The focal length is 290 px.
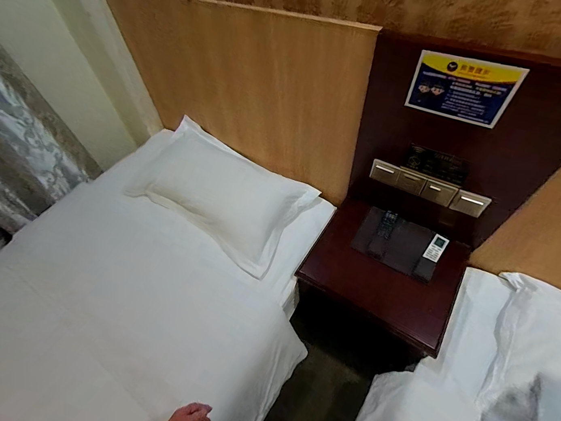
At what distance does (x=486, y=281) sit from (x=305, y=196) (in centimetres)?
71.6

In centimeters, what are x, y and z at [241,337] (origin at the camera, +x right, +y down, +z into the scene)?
(-13.2, 42.9, 96.6)

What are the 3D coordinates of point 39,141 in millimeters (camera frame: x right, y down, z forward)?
(-949, -271, 1125)

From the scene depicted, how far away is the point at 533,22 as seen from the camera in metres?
0.551

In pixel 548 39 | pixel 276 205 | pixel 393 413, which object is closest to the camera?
pixel 548 39

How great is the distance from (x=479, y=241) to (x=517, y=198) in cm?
18.3

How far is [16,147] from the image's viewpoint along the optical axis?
1.054 metres

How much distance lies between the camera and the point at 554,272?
3.056 feet

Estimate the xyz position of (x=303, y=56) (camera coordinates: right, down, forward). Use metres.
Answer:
(0.069, -0.460, 0.851)

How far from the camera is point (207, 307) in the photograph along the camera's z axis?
100.0 cm

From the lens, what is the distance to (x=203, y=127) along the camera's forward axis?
138.6 centimetres

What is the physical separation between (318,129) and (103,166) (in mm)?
1099

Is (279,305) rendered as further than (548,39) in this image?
Yes

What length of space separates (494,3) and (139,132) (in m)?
1.424

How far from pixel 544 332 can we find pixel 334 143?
0.853 metres

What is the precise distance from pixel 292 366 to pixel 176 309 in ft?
1.536

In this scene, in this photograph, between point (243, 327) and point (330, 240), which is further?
point (330, 240)

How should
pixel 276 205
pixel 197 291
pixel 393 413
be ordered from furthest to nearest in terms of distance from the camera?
pixel 276 205, pixel 197 291, pixel 393 413

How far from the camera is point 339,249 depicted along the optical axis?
1198mm

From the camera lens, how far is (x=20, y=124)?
1126mm

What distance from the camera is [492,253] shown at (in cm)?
100.2

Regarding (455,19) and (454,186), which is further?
(454,186)

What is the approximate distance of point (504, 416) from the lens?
0.336 meters
